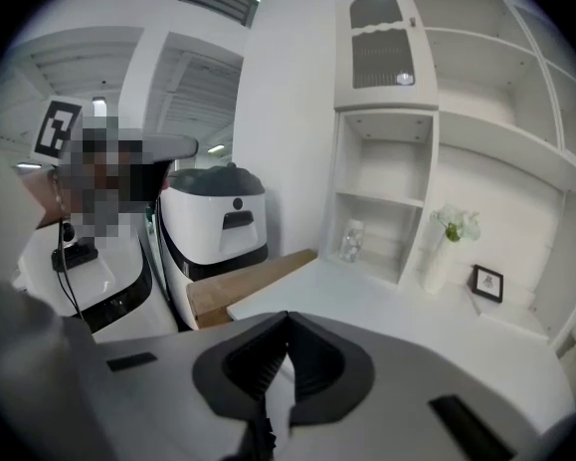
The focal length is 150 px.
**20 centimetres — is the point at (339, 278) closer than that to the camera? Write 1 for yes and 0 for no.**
0

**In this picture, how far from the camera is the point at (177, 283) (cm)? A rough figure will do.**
Roughly 61 centimetres.

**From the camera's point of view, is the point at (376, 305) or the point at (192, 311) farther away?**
The point at (192, 311).

